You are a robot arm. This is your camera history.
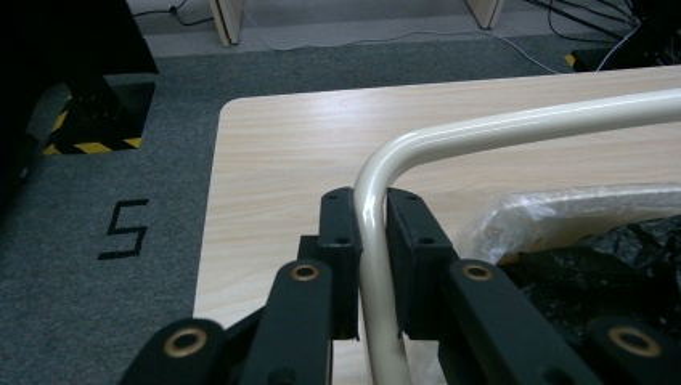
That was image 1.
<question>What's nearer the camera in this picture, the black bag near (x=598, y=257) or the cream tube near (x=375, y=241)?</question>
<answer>the cream tube</answer>
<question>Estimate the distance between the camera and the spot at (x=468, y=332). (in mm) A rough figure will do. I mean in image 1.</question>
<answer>roughly 60 millimetres</answer>
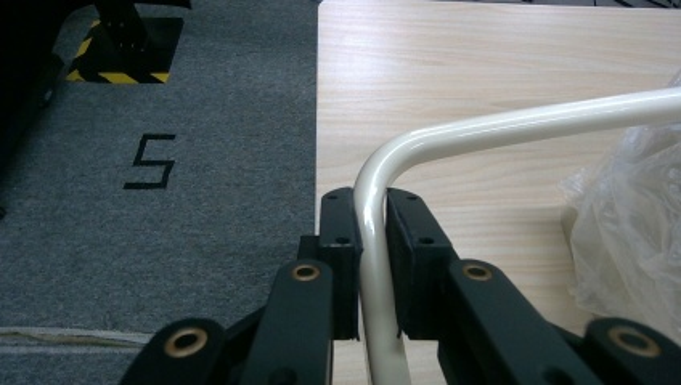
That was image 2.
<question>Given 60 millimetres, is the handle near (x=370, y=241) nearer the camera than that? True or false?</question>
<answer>false</answer>
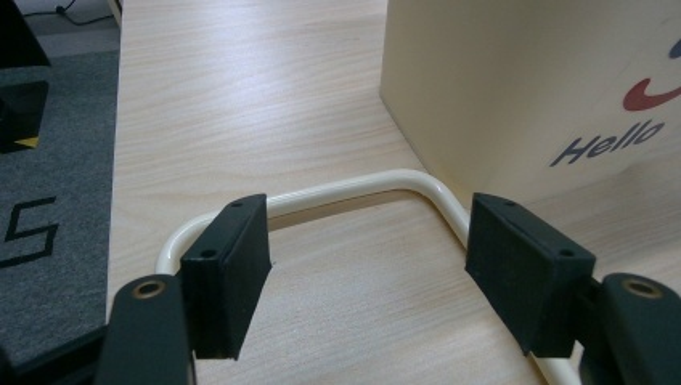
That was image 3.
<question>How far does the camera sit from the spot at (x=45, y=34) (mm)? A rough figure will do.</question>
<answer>roughly 1477 millimetres</answer>
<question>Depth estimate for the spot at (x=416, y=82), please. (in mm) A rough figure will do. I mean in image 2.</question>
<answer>roughly 337 millimetres</answer>
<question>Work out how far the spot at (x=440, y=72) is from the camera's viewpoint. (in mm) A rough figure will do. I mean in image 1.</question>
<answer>roughly 1451 millimetres</answer>
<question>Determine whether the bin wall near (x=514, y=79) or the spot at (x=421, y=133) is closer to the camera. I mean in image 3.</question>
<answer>the bin wall near (x=514, y=79)</answer>
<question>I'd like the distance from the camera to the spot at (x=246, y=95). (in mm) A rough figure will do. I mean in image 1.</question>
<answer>roughly 1379 millimetres</answer>
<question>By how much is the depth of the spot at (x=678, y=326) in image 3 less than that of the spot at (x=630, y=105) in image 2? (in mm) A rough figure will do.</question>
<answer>49 millimetres</answer>
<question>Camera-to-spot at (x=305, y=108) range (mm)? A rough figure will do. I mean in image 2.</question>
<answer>roughly 1157 millimetres</answer>
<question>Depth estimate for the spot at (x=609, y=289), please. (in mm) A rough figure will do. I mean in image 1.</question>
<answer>roughly 148 millimetres</answer>
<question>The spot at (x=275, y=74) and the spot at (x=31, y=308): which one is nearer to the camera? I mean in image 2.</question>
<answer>the spot at (x=31, y=308)</answer>
